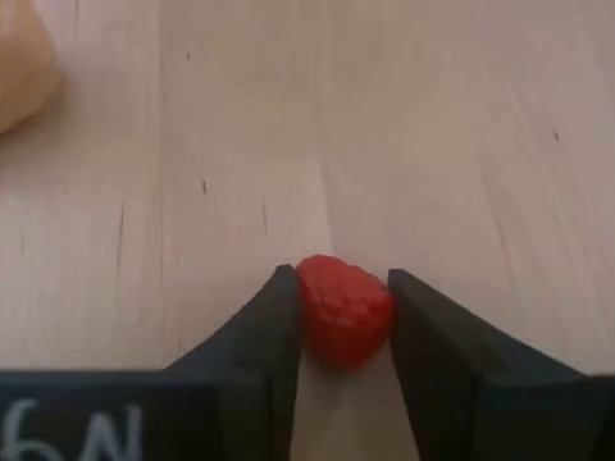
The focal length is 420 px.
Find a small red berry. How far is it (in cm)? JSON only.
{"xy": [345, 314], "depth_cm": 9.2}
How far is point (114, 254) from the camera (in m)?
0.109
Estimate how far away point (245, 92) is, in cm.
12.5
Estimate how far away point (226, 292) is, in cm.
10.6
